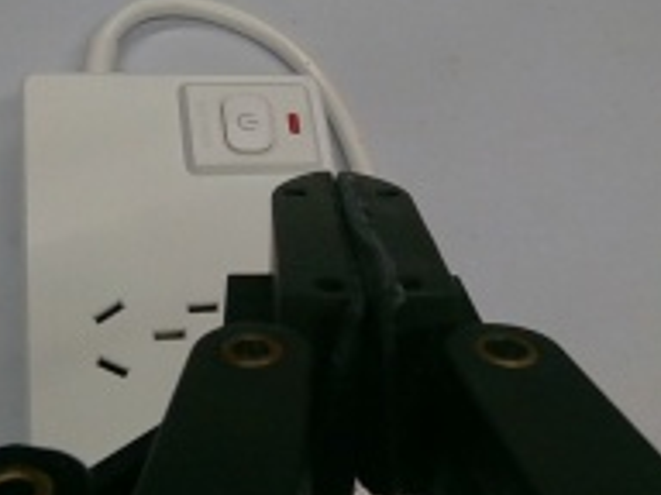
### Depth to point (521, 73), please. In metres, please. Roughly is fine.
0.28m

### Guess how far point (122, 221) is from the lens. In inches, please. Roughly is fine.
8in

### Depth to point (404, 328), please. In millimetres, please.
81mm

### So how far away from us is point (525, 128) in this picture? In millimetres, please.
270mm

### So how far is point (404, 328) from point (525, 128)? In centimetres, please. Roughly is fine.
21cm

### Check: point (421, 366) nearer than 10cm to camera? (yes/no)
yes

